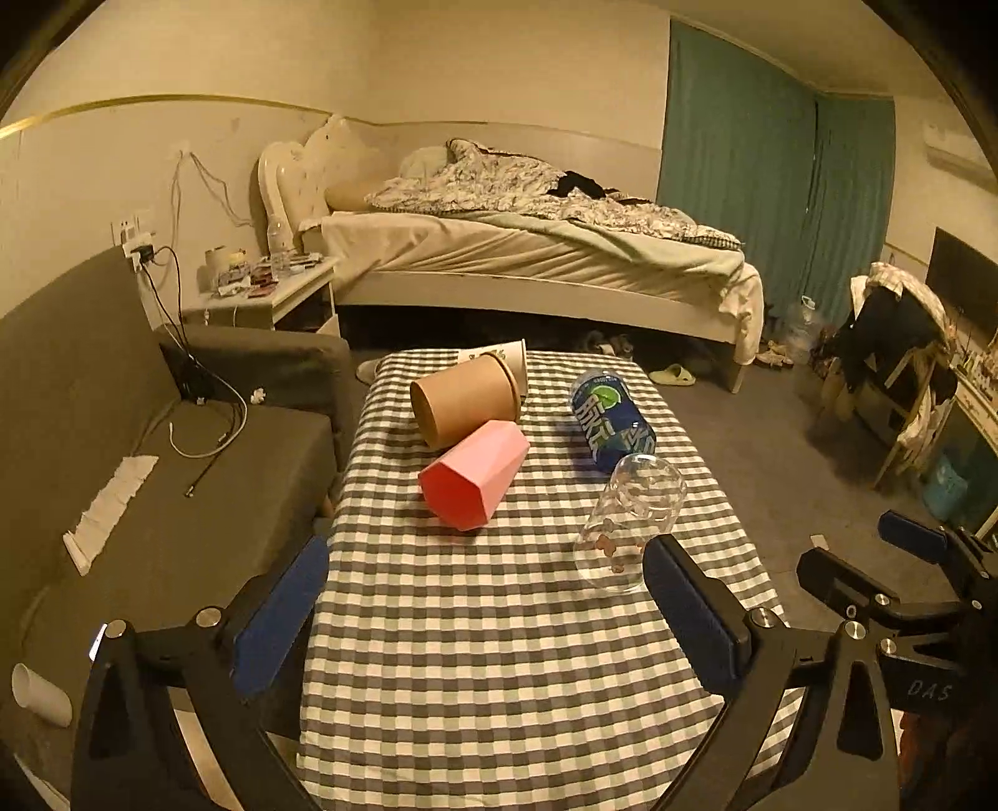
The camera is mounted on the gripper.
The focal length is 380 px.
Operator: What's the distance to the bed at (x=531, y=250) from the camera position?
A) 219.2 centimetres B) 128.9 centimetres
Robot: B) 128.9 centimetres
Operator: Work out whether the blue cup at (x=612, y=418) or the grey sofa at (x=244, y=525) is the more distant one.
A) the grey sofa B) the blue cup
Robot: A) the grey sofa
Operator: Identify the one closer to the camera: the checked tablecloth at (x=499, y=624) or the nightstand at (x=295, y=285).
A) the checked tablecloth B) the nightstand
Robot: A) the checked tablecloth
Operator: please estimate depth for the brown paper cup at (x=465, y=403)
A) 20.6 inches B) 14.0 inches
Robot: B) 14.0 inches
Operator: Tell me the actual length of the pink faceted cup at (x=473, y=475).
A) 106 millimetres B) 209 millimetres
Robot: A) 106 millimetres
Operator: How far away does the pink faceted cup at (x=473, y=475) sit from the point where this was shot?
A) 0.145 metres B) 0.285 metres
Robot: B) 0.285 metres
